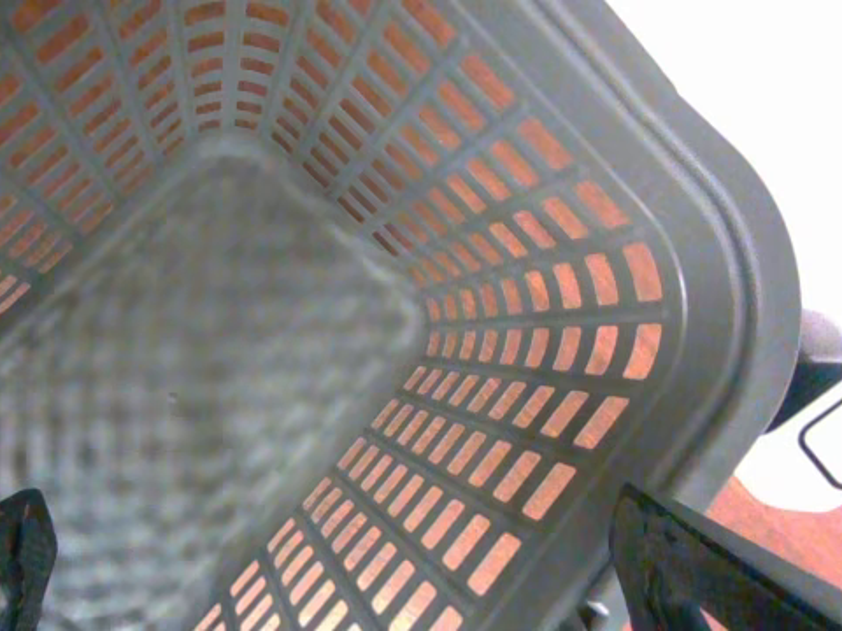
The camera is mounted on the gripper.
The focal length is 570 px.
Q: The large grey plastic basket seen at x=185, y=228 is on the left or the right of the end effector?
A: left
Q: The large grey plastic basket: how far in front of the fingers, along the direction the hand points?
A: 31.8 cm
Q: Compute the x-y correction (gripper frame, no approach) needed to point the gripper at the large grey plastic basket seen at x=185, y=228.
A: 10.8 cm left / 4.9 cm down
